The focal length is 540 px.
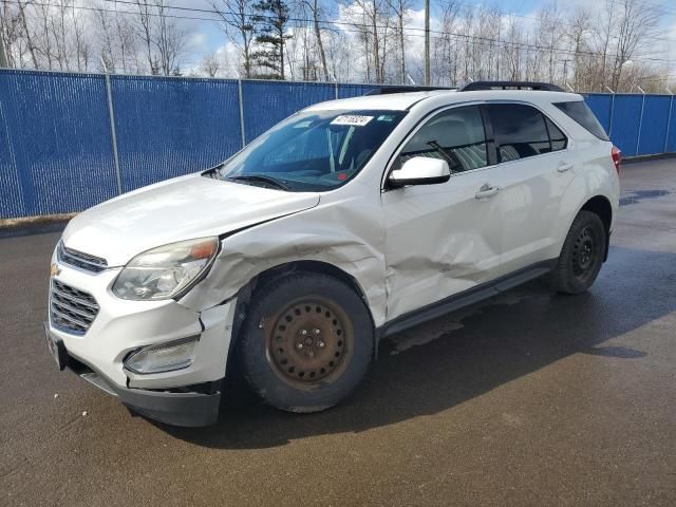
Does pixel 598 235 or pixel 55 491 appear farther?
pixel 598 235

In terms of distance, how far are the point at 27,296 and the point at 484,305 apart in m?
4.66

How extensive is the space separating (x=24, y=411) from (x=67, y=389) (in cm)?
31

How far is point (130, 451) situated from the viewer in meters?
2.91

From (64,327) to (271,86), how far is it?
1071cm

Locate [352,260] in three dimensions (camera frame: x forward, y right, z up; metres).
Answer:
(3.21, 0.08, -0.04)

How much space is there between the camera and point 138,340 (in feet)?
8.64

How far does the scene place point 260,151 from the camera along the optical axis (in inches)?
170

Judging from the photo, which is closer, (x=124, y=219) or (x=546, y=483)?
(x=546, y=483)

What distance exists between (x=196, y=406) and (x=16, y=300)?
12.3ft

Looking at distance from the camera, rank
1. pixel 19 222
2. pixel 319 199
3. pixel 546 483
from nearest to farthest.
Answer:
pixel 546 483, pixel 319 199, pixel 19 222

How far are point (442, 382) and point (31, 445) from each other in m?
2.48

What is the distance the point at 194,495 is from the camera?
2561 mm

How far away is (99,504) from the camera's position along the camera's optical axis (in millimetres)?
2506

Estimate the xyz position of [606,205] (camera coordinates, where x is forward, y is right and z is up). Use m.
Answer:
(5.24, 2.61, 0.47)

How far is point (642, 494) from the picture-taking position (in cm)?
249

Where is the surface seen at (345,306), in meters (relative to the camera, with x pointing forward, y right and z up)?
(3.21, 0.05, -0.32)

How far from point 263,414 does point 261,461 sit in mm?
438

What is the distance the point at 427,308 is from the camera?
3.73 m

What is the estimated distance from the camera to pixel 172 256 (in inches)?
106

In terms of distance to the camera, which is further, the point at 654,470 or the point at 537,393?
the point at 537,393

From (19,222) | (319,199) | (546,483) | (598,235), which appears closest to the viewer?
(546,483)

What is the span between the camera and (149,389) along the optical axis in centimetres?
272
